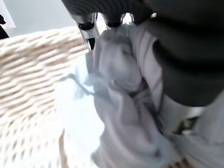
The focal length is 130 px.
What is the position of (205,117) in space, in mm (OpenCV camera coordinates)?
(57, 21, 79)

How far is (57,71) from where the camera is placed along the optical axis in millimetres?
169

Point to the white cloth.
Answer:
(125, 125)

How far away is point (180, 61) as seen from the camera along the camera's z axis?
0.216 feet

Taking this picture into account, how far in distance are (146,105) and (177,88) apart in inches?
1.07

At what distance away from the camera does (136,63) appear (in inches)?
3.61

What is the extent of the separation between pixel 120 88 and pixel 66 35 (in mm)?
104

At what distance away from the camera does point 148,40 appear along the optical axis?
7.7cm

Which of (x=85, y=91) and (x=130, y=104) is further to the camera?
(x=85, y=91)

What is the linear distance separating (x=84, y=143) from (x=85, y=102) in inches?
1.48

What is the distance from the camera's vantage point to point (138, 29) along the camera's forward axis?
3.25 inches

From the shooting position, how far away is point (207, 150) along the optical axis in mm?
85

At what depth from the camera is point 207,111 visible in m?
0.077

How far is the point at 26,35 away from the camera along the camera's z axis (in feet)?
0.522

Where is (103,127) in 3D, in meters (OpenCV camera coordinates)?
(-0.007, 0.035, 0.107)

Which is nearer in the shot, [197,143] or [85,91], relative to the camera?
[197,143]

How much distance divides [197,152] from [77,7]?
12.1 centimetres
